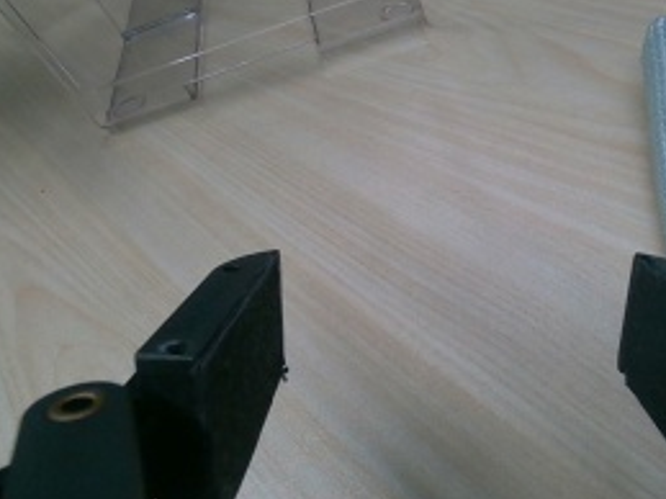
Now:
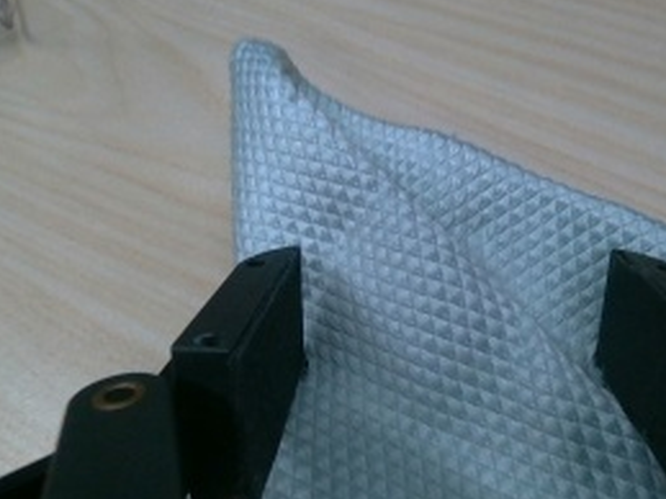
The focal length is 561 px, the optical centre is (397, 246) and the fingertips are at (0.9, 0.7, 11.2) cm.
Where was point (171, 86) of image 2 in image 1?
[558, 66]
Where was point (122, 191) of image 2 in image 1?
[532, 131]
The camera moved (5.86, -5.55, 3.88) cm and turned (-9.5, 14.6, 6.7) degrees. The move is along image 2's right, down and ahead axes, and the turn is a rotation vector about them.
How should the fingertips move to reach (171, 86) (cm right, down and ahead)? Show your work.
Match in image 1: (558, 66)
Lens distortion: small
Corrected for the turn = (558, 66) rotated by (9.5, -14.6, -6.7) degrees = (389, -45)
Parallax in x = 389 - 171 = 218 px
Pixels from centre = 389 - 397 = -8 px
Depth = (focal length · move right - pixels from centre · move ahead) / parallax = (561 · 5.86 - (-8) · 3.88) / 218 = (3287.46 - (-31.04)) / 218 = 3318.5 / 218 = 15.2 cm
Right of the camera = (x - centre x) · depth / focal length = (171 - 397) · 15.2 / 561 = -6.1 cm
Down from the camera = (y - centre y) · depth / focal length = (86 - 246) · 15.2 / 561 = -4.3 cm
From the fingertips = (right, down, depth) - fingertips = (-6.1, -4.3, 15.2) - (0.9, 0.7, 11.2) = (-7.0, -5.0, 4.0) cm
Would closing now pinch that exact spot? no
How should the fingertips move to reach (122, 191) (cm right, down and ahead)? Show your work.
Match in image 1: (532, 131)
Lens distortion: small
Corrected for the turn = (532, 131) rotated by (9.5, -14.6, -6.7) degrees = (369, 27)
Parallax in x = 369 - 122 = 247 px
Pixels from centre = 369 - 397 = -28 px
Depth = (focal length · move right - pixels from centre · move ahead) / parallax = (561 · 5.86 - (-28) · 3.88) / 247 = (3287.46 - (-108.64)) / 247 = 3396.1 / 247 = 13.7 cm
Right of the camera = (x - centre x) · depth / focal length = (122 - 397) · 13.7 / 561 = -6.7 cm
Down from the camera = (y - centre y) · depth / focal length = (191 - 246) · 13.7 / 561 = -1.3 cm
From the fingertips = (right, down, depth) - fingertips = (-6.7, -1.3, 13.7) - (0.9, 0.7, 11.2) = (-7.6, -2.0, 2.5) cm
Would closing now pinch that exact spot? no
